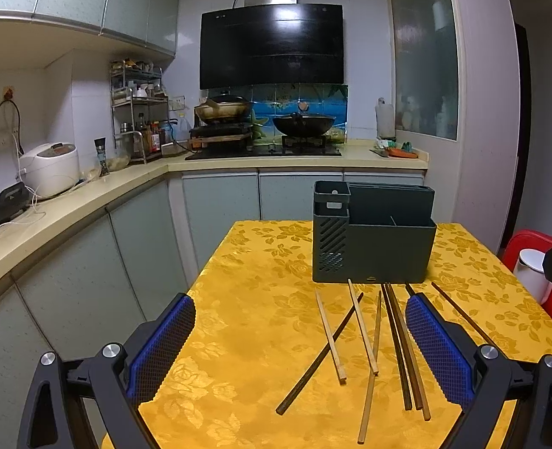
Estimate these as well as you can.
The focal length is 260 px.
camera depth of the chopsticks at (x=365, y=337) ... 31.8 centimetres
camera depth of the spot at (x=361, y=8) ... 118.9 centimetres
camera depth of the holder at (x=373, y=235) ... 39.9 centimetres
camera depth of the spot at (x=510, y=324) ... 27.3 centimetres
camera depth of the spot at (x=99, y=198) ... 69.6 centimetres
